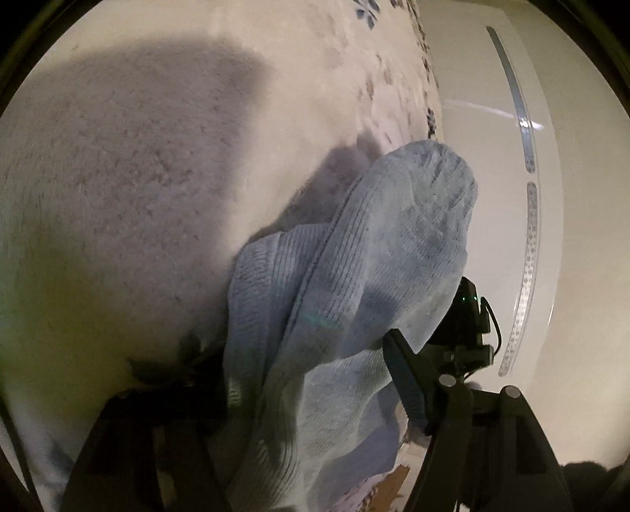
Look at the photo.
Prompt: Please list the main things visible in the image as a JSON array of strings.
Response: ["grey-blue knit fabric item", "cream fabric with a dark floral pattern", "black gripper fingers", "white panel with long narrow strips", "black device with a cable", "pale wall"]

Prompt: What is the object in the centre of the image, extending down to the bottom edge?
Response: A grey-blue ribbed knit fabric item

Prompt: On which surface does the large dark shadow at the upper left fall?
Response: On the cream fabric

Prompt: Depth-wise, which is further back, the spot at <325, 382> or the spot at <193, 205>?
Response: spot at <325, 382>

